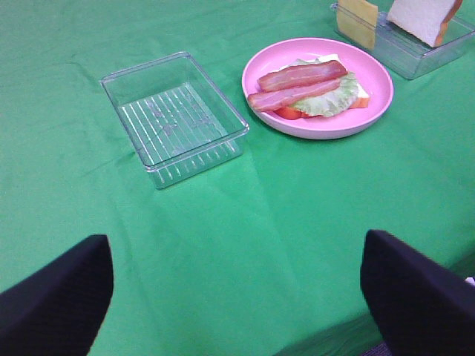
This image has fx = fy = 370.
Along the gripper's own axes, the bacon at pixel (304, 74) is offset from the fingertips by 10.5 cm to the right, 0.3 cm up and 43.3 cm forward.
